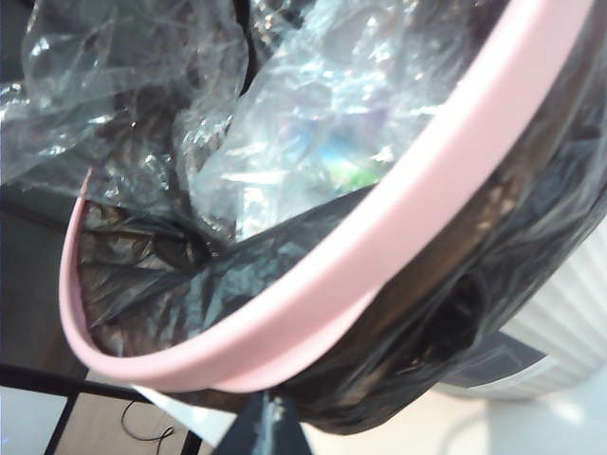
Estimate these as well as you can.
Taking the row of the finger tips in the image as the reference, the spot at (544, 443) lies below it.
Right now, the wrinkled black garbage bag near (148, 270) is 4.1 in from the gripper tips.
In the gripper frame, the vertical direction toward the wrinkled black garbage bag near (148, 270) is down.
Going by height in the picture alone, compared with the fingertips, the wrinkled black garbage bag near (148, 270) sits higher.
